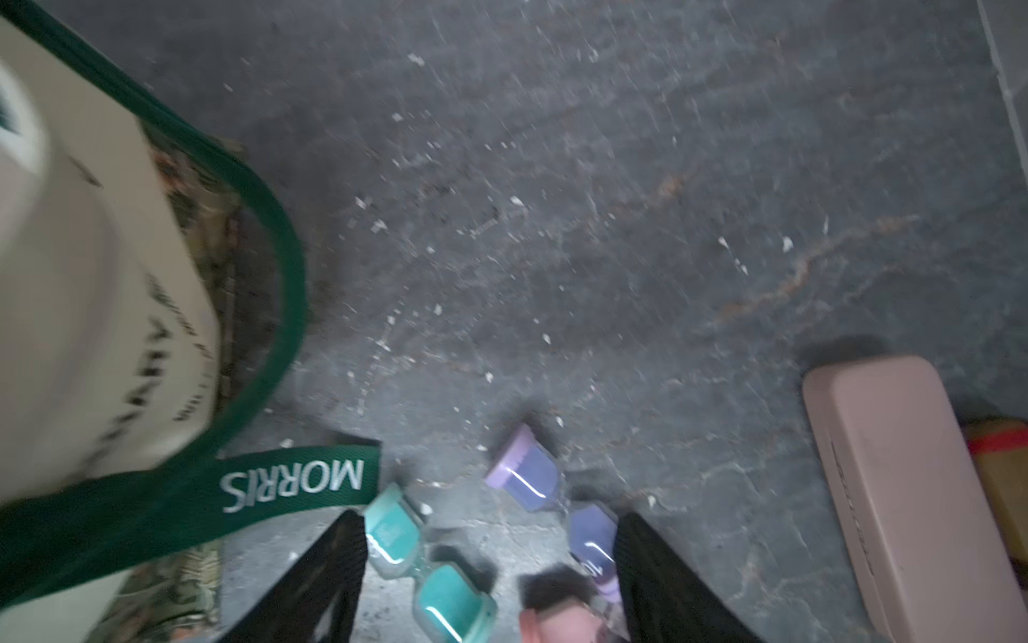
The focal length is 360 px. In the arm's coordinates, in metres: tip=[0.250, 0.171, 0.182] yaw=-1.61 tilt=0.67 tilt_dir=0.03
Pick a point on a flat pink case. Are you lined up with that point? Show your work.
Flat pink case: pixel (901, 489)
Where the gripper would land if lowered vertically: (511, 456)
Gap right in the picture ≈ 0.237 m
Gap up in the picture ≈ -0.015 m
Picture right, in the arm's axes = (cos(yaw), sin(yaw)) = (cos(-1.61), sin(-1.61)) = (-0.039, -0.999)
Picture up, in the arm's axes = (-sin(yaw), cos(yaw)) = (0.999, -0.039)
Move = gap right * picture right + gap up * picture up = 0.237 * (-0.039, -0.999) + (-0.015) * (0.999, -0.039) = (-0.024, -0.236) m
New position = tip + move = (0.250, 0.171) + (-0.024, -0.236) = (0.226, -0.065) m
Distance to move = sqrt((-0.024)^2 + (-0.236)^2) = 0.237 m
Lined up (within 0.02 m)? 0.237 >= 0.02, so no
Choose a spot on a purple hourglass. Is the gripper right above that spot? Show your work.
Purple hourglass: pixel (529, 481)
Where the gripper would land if lowered vertically: (511, 456)
Gap right in the picture ≈ 0.011 m
Gap up in the picture ≈ -0.015 m
Picture right, in the arm's axes = (cos(yaw), sin(yaw)) = (cos(-1.61), sin(-1.61)) = (-0.039, -0.999)
Picture up, in the arm's axes = (-sin(yaw), cos(yaw)) = (0.999, -0.039)
Move = gap right * picture right + gap up * picture up = 0.011 * (-0.039, -0.999) + (-0.015) * (0.999, -0.039) = (-0.015, -0.010) m
New position = tip + move = (0.250, 0.171) + (-0.015, -0.010) = (0.235, 0.161) m
Distance to move = sqrt((-0.015)^2 + (-0.010)^2) = 0.018 m
Lined up (within 0.02 m)? 0.018 < 0.02, so yes
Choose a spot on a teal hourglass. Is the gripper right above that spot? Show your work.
Teal hourglass: pixel (426, 574)
Where the gripper would land if lowered vertically: (511, 456)
Gap right in the picture ≈ -0.059 m
Gap up in the picture ≈ -0.077 m
Picture right, in the arm's axes = (cos(yaw), sin(yaw)) = (cos(-1.61), sin(-1.61)) = (-0.039, -0.999)
Picture up, in the arm's axes = (-sin(yaw), cos(yaw)) = (0.999, -0.039)
Move = gap right * picture right + gap up * picture up = -0.059 * (-0.039, -0.999) + (-0.077) * (0.999, -0.039) = (-0.075, 0.062) m
New position = tip + move = (0.250, 0.171) + (-0.075, 0.062) = (0.175, 0.233) m
Distance to move = sqrt((-0.075)^2 + 0.062^2) = 0.097 m
Lined up (within 0.02 m)? 0.097 >= 0.02, so no
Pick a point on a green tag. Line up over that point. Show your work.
Green tag: pixel (295, 481)
Where the gripper would land if lowered vertically: (511, 456)
Gap right in the picture ≈ -0.137 m
Gap up in the picture ≈ -0.017 m
Picture right, in the arm's axes = (cos(yaw), sin(yaw)) = (cos(-1.61), sin(-1.61)) = (-0.039, -0.999)
Picture up, in the arm's axes = (-sin(yaw), cos(yaw)) = (0.999, -0.039)
Move = gap right * picture right + gap up * picture up = -0.137 * (-0.039, -0.999) + (-0.017) * (0.999, -0.039) = (-0.012, 0.138) m
New position = tip + move = (0.250, 0.171) + (-0.012, 0.138) = (0.238, 0.309) m
Distance to move = sqrt((-0.012)^2 + 0.138^2) = 0.139 m
Lined up already (within 0.02 m)? 0.139 >= 0.02, so no
